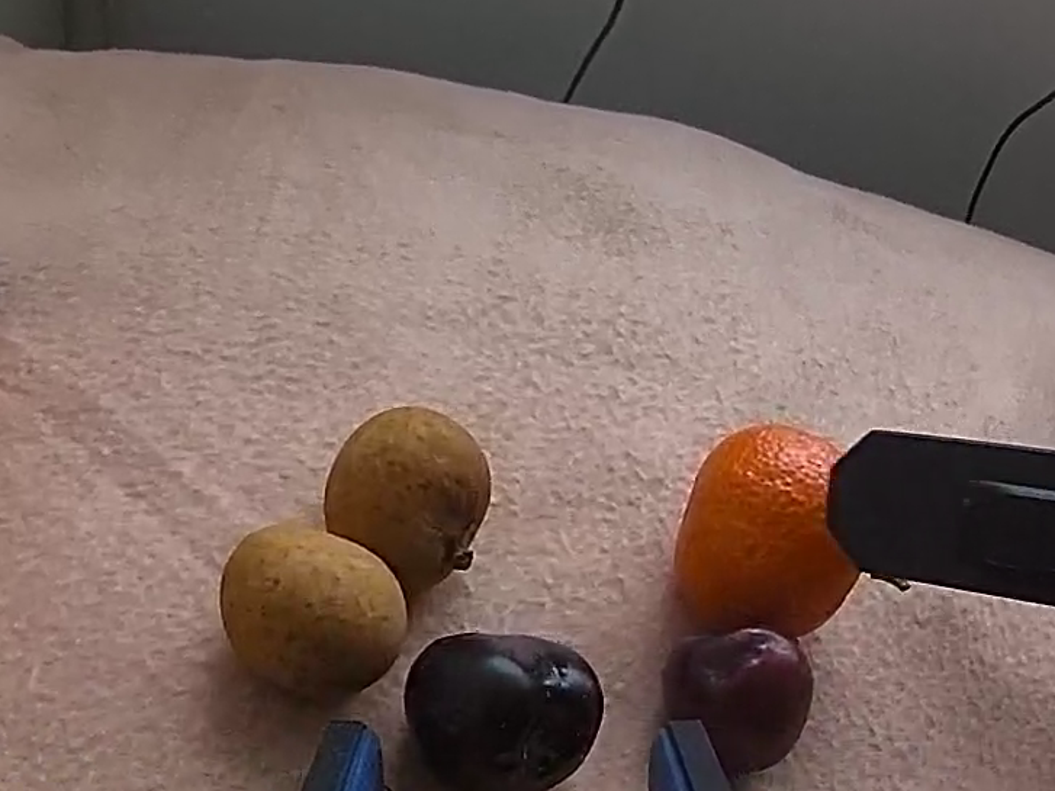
If the camera swivels sideways, in which direction, right or left, is the mandarin at pixel x=764, y=526 lost before it is ever centred?
A) left
B) right
Answer:
A)
If objects were handed over in order from the top of the image to the bottom, which of the mandarin at pixel x=764, y=526 or the dark plum would be handed over last?
A) the dark plum
B) the mandarin
Answer:
A)
Sliding the dark plum straight sideways in the image until it meets the dark red cherry at pixel x=739, y=695, which direction would it travel: right or left?
A) right
B) left
Answer:
A)
Poking the mandarin at pixel x=764, y=526 so it moves toward the image's vertical centre line: right or left side?
A) left
B) right
Answer:
B)
To pass between the dark plum and the dark red cherry at pixel x=739, y=695 without going around either, which side of the dark red cherry at pixel x=739, y=695 should the fingers skim past, left or right?
A) left
B) right
Answer:
A)
